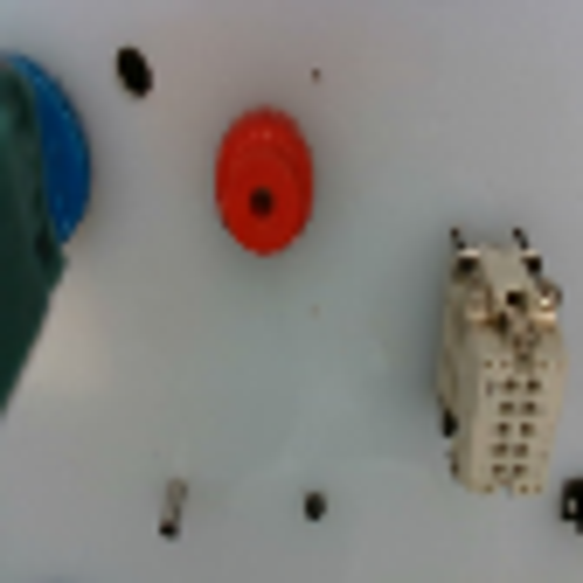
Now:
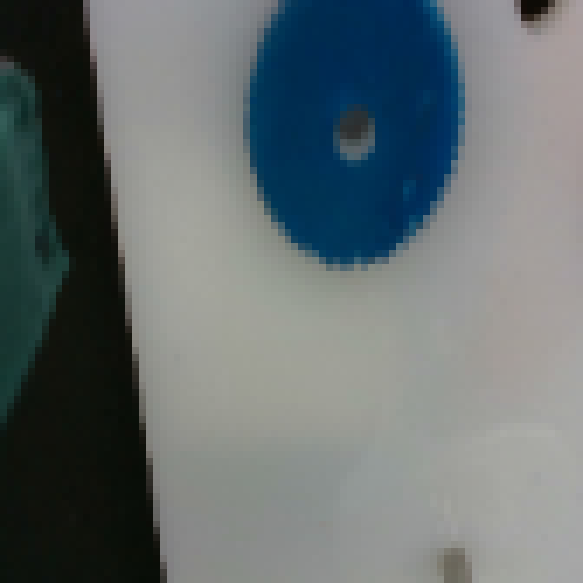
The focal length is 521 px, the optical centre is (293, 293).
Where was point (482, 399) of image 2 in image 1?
out of view
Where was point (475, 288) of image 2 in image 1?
out of view
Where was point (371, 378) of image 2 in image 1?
out of view
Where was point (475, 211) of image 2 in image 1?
out of view
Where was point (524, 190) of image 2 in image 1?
out of view
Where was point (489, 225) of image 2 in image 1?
out of view
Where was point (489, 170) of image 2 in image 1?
out of view
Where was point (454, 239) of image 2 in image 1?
out of view
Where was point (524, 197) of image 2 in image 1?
out of view
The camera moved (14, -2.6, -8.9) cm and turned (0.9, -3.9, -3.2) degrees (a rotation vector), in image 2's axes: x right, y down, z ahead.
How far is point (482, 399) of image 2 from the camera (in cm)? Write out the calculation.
Same point in image 1: out of view, so can't triangulate
Depth by eye ≈ 31.4 cm
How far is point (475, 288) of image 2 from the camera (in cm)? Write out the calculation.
Same point in image 1: out of view, so can't triangulate
Depth by eye ≈ 29.1 cm
